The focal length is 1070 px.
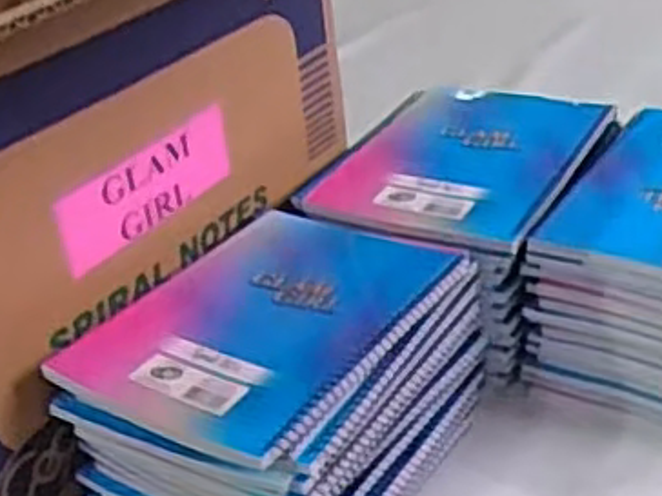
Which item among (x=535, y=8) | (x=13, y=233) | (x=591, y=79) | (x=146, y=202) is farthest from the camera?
(x=535, y=8)

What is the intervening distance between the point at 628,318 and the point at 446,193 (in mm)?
143

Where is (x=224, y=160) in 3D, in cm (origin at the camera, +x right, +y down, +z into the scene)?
(-6.8, -5.6, 68.5)

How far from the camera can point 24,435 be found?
1.948 ft

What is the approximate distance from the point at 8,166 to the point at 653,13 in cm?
85.3

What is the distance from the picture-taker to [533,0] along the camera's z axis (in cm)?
126.2

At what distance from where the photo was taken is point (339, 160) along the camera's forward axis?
774mm

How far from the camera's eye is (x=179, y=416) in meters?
0.530

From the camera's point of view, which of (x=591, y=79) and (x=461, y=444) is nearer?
(x=461, y=444)

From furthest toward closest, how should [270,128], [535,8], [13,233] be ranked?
[535,8] → [270,128] → [13,233]

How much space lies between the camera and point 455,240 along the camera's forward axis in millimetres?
648

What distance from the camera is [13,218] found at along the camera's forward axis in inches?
21.92

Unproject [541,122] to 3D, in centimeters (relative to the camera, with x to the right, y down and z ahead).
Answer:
(14.9, -8.9, 76.0)

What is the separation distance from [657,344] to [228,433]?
27.5 cm

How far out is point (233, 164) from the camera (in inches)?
27.35

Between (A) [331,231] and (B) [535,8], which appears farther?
(B) [535,8]

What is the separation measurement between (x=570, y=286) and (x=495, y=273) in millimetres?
45

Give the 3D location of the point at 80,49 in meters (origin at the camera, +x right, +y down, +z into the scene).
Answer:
(-0.132, -0.104, 0.571)

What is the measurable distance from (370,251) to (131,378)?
0.551 feet

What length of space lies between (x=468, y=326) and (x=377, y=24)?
0.628 meters

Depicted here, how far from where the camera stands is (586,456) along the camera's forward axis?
25.21 inches

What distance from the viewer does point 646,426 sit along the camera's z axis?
0.658m

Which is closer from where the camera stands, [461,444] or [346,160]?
[461,444]
